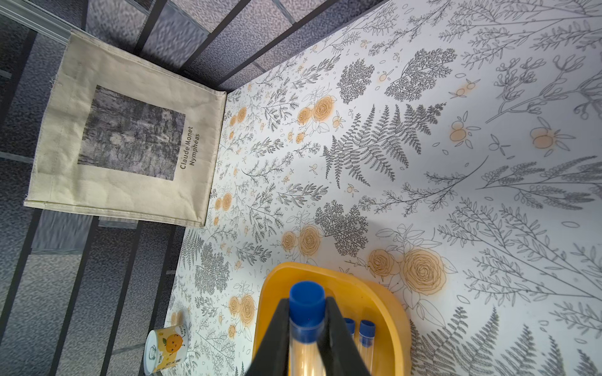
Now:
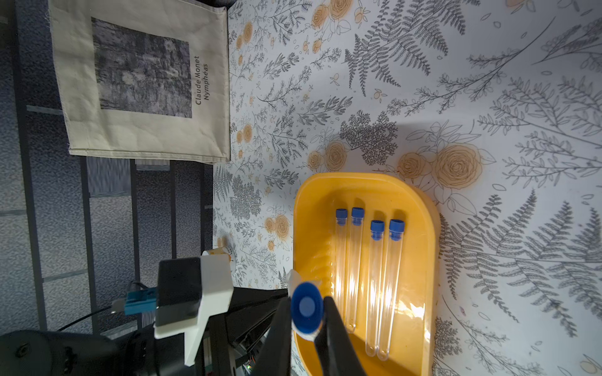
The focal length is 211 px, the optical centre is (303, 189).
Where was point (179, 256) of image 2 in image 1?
[120, 332]
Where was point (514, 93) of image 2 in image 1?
[465, 211]
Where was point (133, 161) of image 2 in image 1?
[96, 217]
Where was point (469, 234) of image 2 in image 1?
[440, 349]
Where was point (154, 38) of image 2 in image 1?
[153, 107]
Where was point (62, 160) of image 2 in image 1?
[13, 209]
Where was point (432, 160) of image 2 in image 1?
[400, 260]
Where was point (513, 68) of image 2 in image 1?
[461, 189]
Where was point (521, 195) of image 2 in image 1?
[484, 311]
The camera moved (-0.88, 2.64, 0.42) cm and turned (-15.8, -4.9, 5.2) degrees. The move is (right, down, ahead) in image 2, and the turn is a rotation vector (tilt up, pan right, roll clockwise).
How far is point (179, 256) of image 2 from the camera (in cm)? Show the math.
Same point in image 1: (120, 332)
Lens distortion: small, but non-square pixels can throw off triangulation
Depth by eye ≈ 67.5 cm
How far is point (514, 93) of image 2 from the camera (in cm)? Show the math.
Same point in image 1: (465, 211)
Lens distortion: small, but non-square pixels can throw off triangulation
Depth by eye ≈ 17.2 cm
